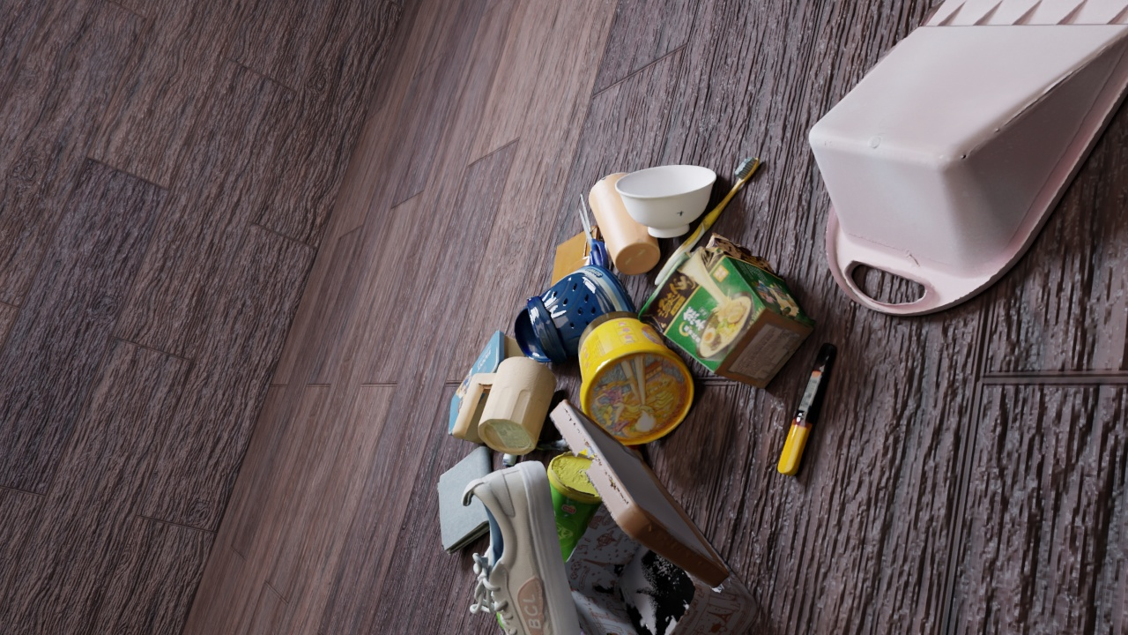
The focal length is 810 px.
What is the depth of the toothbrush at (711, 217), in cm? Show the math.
Edge pixels: (756, 157), (654, 283)
Physical size across the line of sight ~ 18.8 cm
Size in the image = sqrt((756 - 654)**2 + (283 - 157)**2) = 162 px
Depth = focal length * physical size / size in the image = 810 * 18.8 / 162 = 94.0 cm
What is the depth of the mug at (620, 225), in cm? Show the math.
Edge pixels: (600, 179), (645, 273)
Physical size across the line of sight ~ 13.2 cm
Size in the image = sqrt((645 - 600)**2 + (273 - 179)**2) = 104 px
Depth = focal length * physical size / size in the image = 810 * 13.2 / 104 = 102.8 cm
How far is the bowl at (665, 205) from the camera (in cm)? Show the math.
Edge pixels: (615, 187), (712, 187)
Physical size across the line of sight ~ 11.6 cm
Size in the image = 712 - 615 = 97 px
Depth = focal length * physical size / size in the image = 810 * 11.6 / 97 = 96.9 cm
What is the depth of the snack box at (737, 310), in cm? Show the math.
Edge pixels: (674, 268), (787, 360)
Physical size across the line of sight ~ 13.9 cm
Size in the image = sqrt((787 - 674)**2 + (360 - 268)**2) = 146 px
Depth = focal length * physical size / size in the image = 810 * 13.9 / 146 = 77.1 cm
